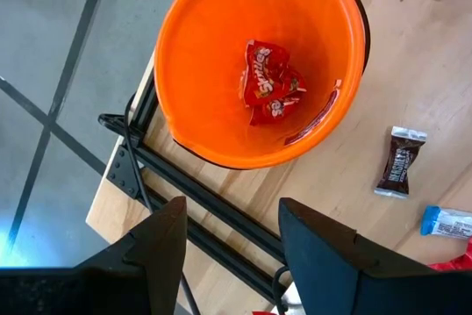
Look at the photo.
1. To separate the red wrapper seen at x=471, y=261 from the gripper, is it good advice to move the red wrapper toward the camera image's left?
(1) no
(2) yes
(1)
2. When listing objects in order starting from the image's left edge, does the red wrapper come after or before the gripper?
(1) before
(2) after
(2)
